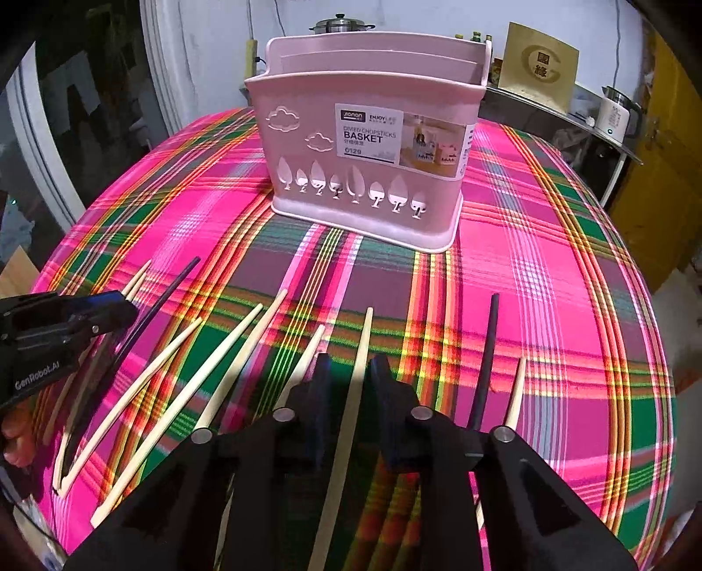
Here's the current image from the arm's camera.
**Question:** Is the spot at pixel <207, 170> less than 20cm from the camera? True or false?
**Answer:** false

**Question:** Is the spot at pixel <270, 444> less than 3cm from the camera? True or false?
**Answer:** false

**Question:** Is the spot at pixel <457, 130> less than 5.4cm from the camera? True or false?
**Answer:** false

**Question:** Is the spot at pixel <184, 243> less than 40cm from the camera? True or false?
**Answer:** true

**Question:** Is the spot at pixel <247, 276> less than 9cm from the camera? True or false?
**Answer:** false

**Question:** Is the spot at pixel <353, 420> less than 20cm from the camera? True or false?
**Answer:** true

